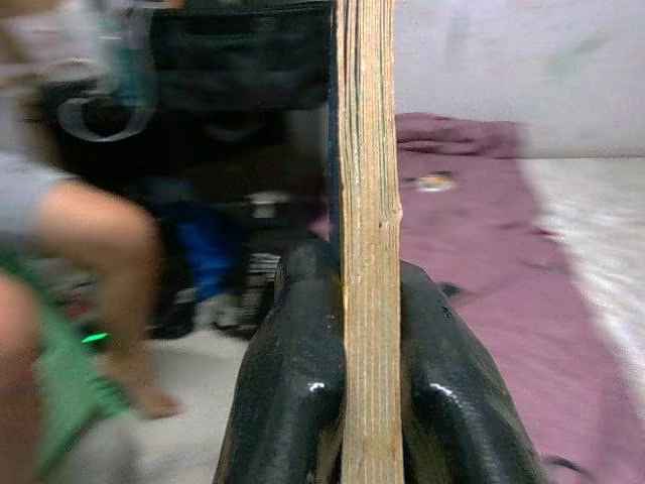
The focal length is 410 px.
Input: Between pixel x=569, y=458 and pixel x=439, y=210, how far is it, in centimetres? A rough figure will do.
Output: It comes to 58 centimetres.
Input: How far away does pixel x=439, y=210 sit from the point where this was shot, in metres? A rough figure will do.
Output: Pixel x=439, y=210 sits about 0.92 metres away.
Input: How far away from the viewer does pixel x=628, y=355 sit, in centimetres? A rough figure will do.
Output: Pixel x=628, y=355 sits about 56 centimetres away.
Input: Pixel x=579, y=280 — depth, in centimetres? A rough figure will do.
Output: That's 71 centimetres.
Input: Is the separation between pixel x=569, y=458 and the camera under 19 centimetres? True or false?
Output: False.
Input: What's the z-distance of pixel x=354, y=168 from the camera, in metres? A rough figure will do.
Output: 0.07 metres, roughly.
